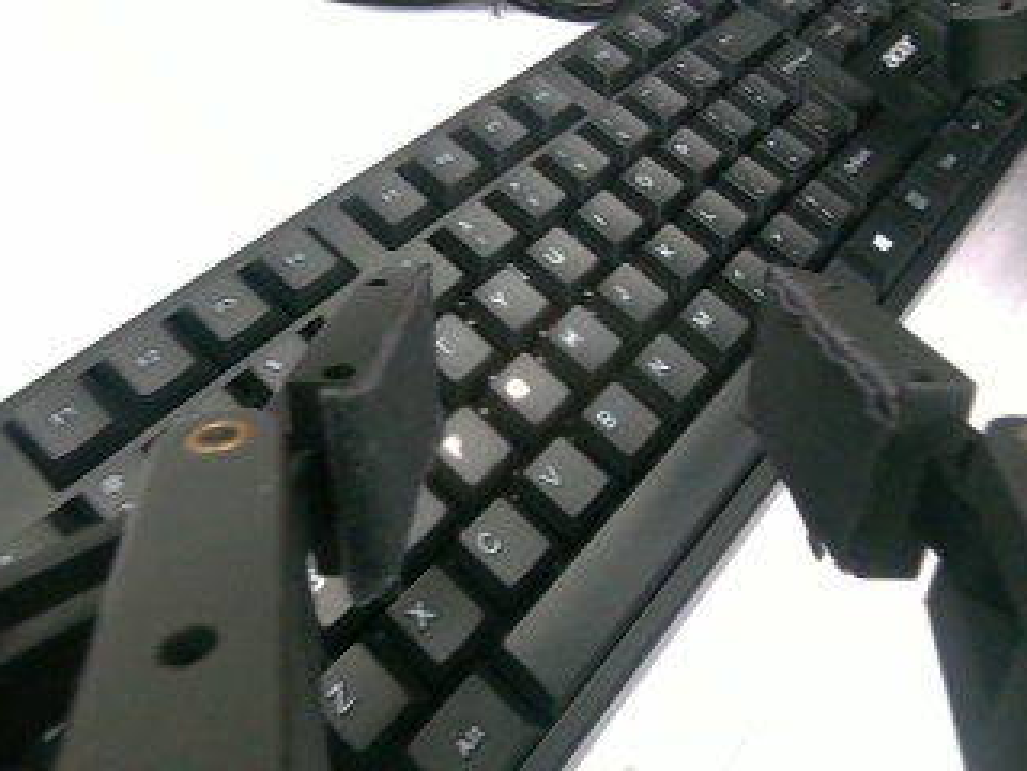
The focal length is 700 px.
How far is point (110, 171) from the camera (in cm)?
19.0
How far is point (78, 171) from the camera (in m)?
0.188
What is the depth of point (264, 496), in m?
0.068
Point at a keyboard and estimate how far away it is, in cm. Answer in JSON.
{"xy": [736, 136], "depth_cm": 20.2}
